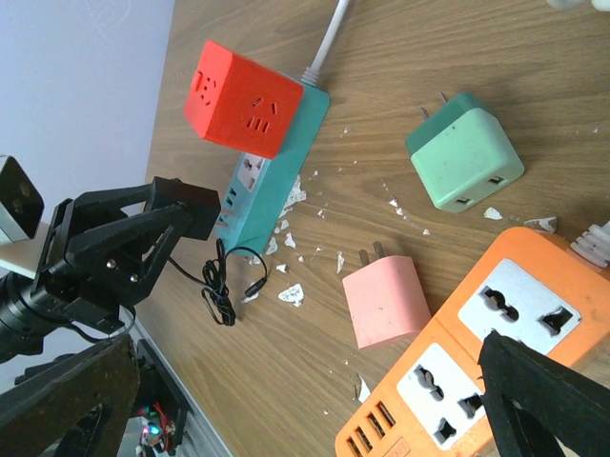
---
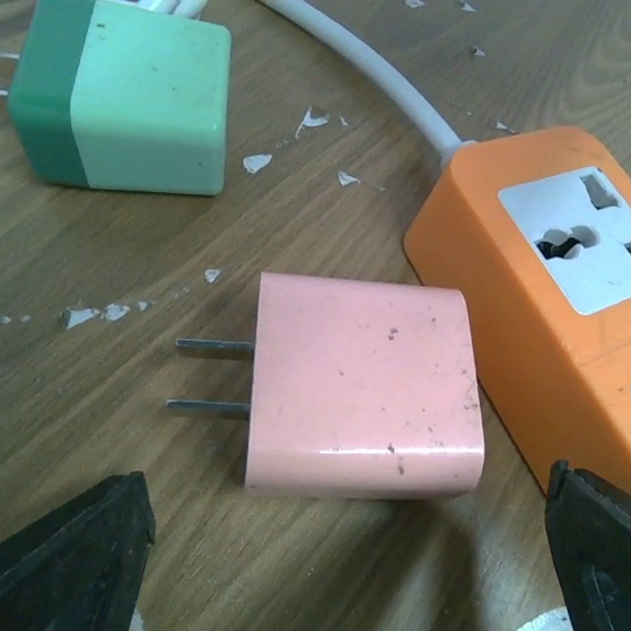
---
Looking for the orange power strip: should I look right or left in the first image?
right

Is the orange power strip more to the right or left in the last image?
right

